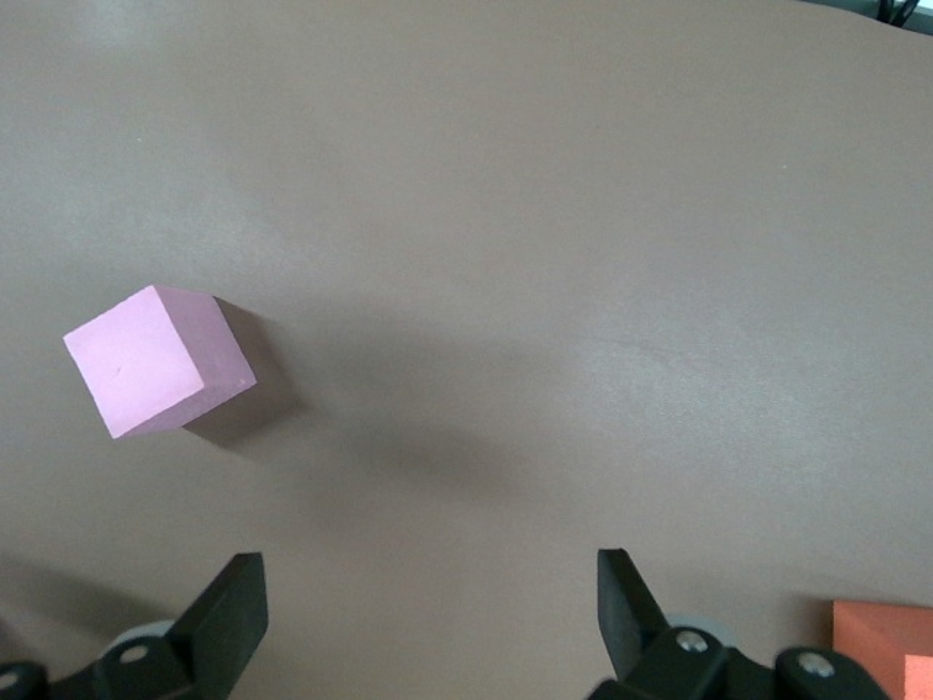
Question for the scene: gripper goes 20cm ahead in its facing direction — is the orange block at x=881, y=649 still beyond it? nope
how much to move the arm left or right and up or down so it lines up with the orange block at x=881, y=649 20.8cm to the right; 9.4cm down
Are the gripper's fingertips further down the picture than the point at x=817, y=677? nope
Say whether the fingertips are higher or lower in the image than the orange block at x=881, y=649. higher
